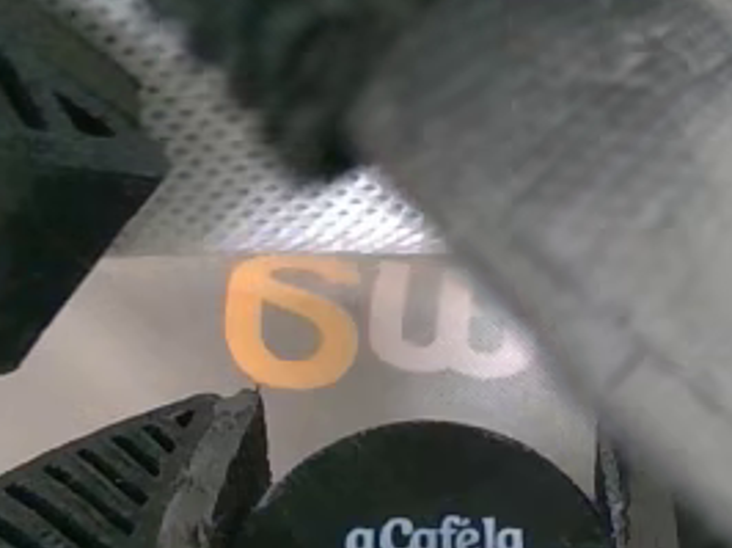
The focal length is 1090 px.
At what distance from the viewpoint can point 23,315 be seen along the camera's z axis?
0.076 m

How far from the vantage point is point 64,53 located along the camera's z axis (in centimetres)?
7.4

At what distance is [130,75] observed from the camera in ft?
0.250

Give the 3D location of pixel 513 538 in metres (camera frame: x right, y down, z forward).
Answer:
(0.014, 0.025, 0.099)

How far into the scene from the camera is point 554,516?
0.326 ft

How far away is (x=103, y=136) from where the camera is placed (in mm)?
73

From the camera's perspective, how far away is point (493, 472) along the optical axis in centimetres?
10.2

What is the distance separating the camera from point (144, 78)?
0.250ft

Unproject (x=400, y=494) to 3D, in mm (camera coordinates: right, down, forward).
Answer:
(3, 21, 102)

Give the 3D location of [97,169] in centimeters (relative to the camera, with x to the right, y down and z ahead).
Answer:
(-1.6, -0.6, 7.0)

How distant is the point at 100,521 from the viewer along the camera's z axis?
3.90 inches

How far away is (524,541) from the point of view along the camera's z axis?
0.099 meters

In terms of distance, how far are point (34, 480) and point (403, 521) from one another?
0.112 feet
